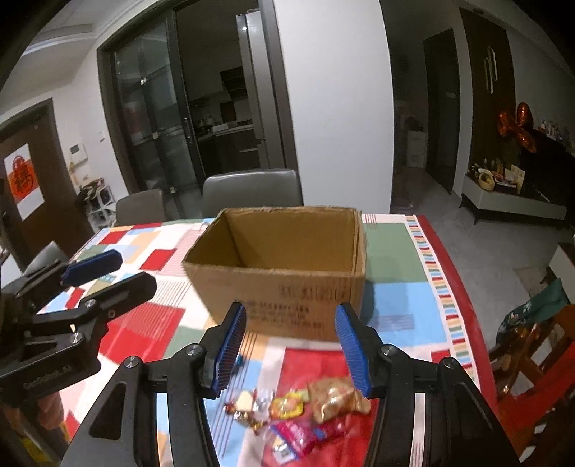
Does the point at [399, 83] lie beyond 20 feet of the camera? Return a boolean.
False
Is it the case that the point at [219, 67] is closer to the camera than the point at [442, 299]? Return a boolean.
False
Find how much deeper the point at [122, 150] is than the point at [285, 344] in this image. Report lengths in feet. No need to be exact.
3 feet
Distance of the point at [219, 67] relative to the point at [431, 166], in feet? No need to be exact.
11 feet
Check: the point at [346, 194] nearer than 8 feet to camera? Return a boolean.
True
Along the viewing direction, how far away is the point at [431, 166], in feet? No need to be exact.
9 feet
